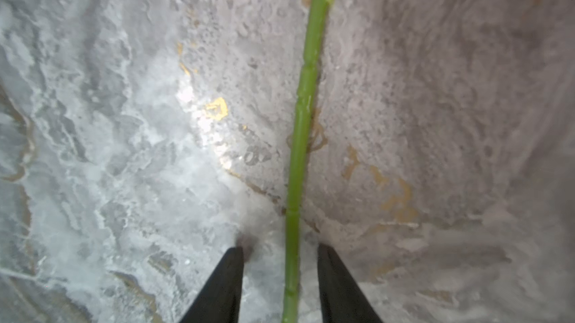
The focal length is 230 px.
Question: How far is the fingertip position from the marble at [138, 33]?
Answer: 9.6 centimeters

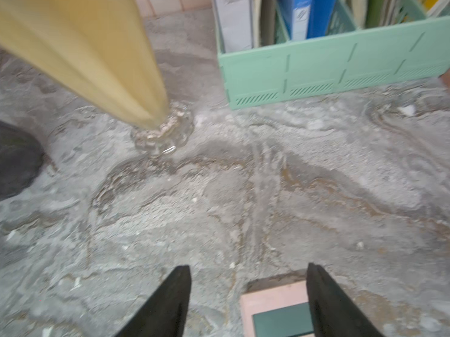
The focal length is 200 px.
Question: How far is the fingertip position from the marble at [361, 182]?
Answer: 21.8 centimeters

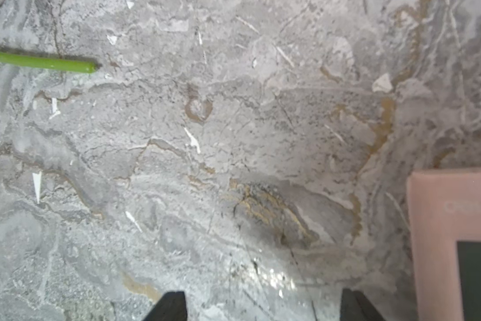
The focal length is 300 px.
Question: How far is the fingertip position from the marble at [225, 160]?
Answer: 5.7 centimeters

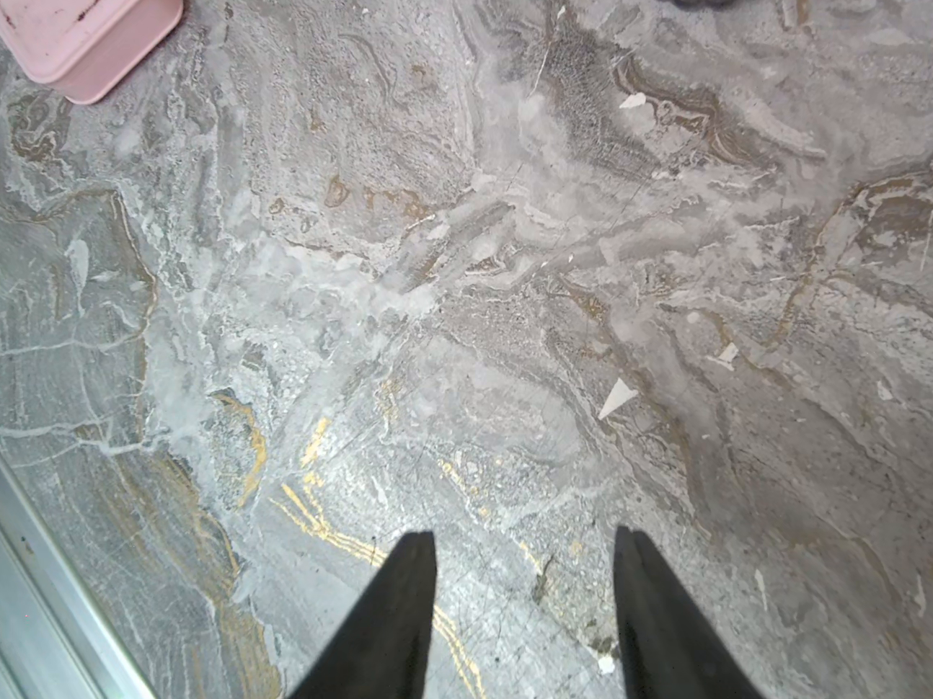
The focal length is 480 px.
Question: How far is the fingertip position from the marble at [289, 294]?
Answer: 19.9 centimeters

